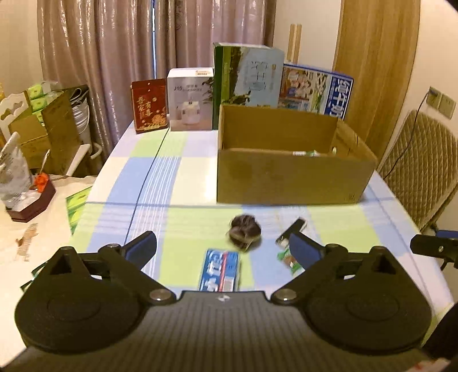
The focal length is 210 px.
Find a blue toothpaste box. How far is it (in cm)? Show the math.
Location: (219, 270)
Edges: (202, 269), (238, 273)
Size in the image = √((238 - 202)² + (273 - 269)²) = 36 px
Physical size ≈ 5.1 cm
Depth = focal length · physical size / size in the image = 210 · 5.1 / 36 = 29.8 cm
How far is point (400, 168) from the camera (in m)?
0.765
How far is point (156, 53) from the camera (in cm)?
121.2
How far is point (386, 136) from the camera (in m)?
0.883
